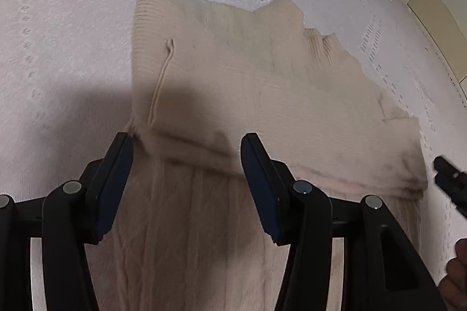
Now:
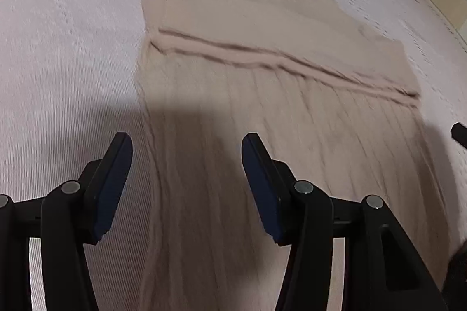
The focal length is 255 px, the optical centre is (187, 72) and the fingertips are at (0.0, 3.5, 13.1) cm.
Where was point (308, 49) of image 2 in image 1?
[330, 150]
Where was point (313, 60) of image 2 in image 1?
[333, 168]
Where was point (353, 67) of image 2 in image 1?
[372, 169]
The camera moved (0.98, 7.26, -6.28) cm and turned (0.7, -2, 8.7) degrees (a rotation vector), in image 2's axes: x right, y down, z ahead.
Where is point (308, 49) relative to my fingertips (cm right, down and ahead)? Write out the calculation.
Match in image 1: (330, 150)
Lens distortion: too large to triangulate
Depth by eye ≈ 23.8 cm
Right of the camera ≈ 12.3 cm
Down from the camera ≈ -2.4 cm
From the fingertips = (right, down, depth) - fingertips = (12.3, -2.4, 23.8) - (0.0, 3.5, 13.1) = (12.3, -5.9, 10.7) cm
Is that point where the fingertips would close? no
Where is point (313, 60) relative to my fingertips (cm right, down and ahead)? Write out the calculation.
Match in image 1: (333, 168)
Lens distortion: too large to triangulate
Depth by eye ≈ 22.7 cm
Right of the camera ≈ 12.3 cm
Down from the camera ≈ -1.2 cm
From the fingertips = (right, down, depth) - fingertips = (12.3, -1.2, 22.7) - (0.0, 3.5, 13.1) = (12.3, -4.7, 9.6) cm
Is that point where the fingertips would close? no
